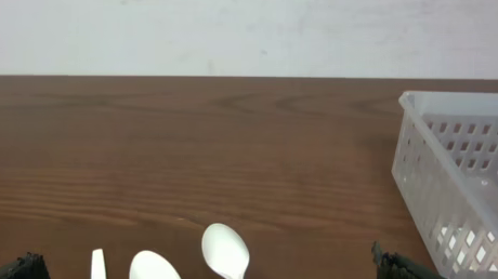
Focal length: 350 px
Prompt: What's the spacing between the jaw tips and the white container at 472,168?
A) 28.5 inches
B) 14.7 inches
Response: B)

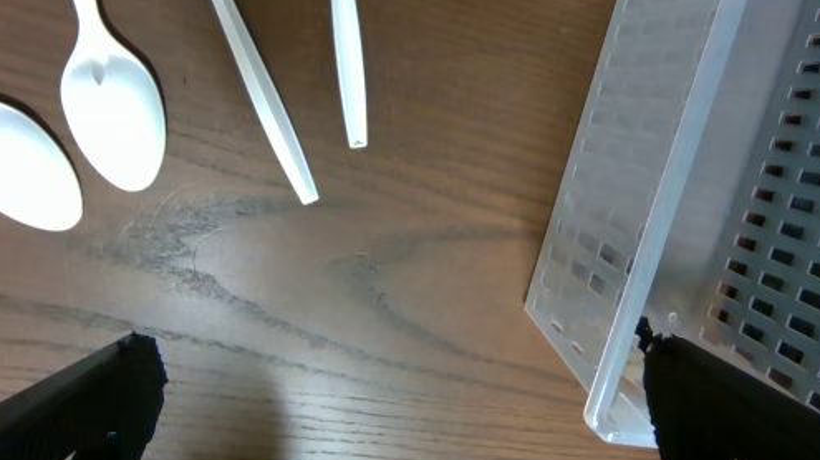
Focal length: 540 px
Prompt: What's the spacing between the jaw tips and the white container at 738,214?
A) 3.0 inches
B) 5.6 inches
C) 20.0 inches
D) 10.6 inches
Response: D)

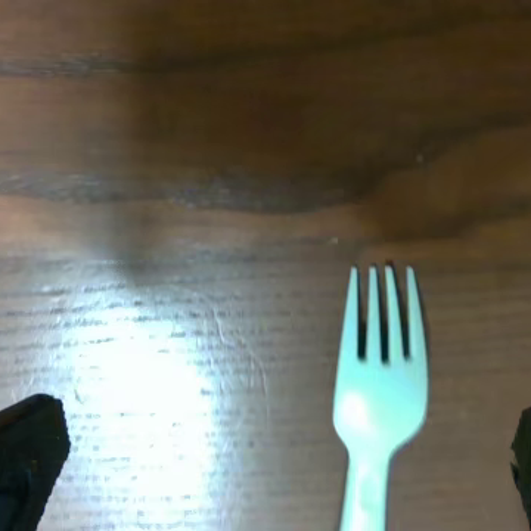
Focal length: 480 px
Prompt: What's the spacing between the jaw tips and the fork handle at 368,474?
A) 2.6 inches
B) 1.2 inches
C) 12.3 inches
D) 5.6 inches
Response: A)

